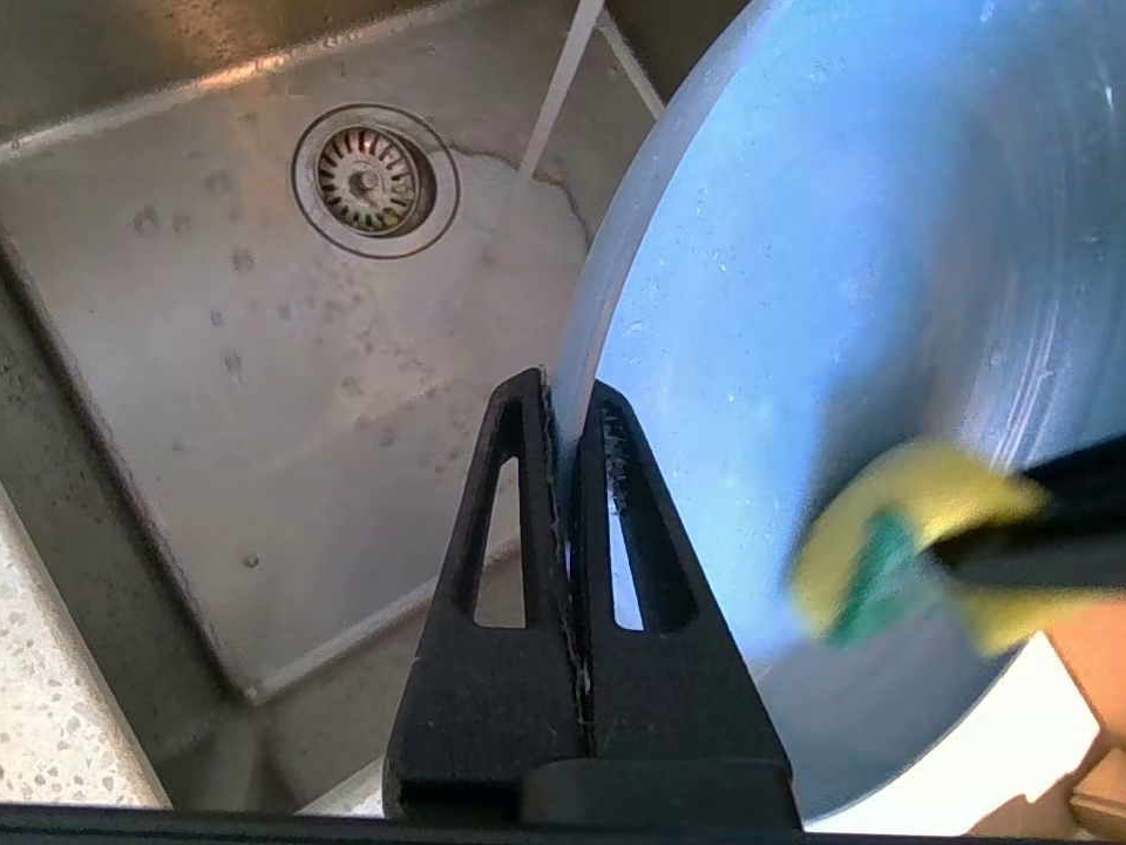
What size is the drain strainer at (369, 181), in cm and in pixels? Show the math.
True size ≈ 11.8 cm
Edges: (293, 181), (456, 181)
Apparent size = 456 − 293 = 163 px
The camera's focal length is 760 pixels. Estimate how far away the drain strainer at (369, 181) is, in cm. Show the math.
Depth = focal length × true size / apparent size = 760 × 11.8 / 163 = 55.0 cm
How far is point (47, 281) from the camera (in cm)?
47.3
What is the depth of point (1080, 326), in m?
0.201
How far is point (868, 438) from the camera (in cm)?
20.1
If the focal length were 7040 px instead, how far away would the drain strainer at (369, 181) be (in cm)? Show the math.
Depth = focal length × true size / apparent size = 7040 × 11.8 / 163 = 509.6 cm
